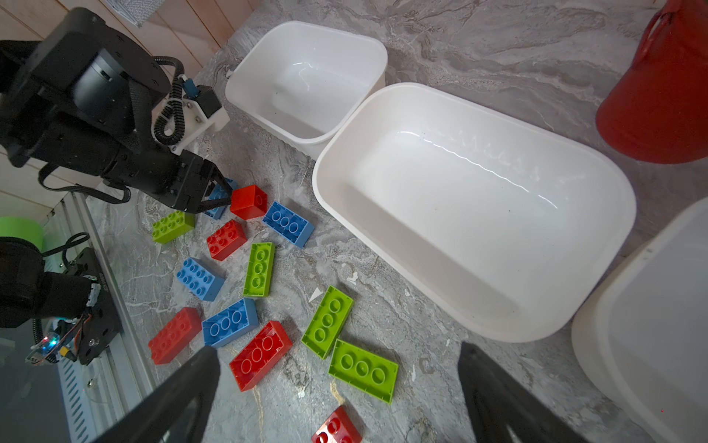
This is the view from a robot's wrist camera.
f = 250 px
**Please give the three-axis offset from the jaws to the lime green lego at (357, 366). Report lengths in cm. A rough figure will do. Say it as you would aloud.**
Right by two centimetres / down by fourteen centimetres / forward by nine centimetres

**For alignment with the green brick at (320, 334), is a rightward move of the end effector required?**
No

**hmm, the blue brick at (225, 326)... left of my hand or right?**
Left

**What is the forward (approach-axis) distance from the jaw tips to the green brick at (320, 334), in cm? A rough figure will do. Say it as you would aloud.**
Twelve centimetres

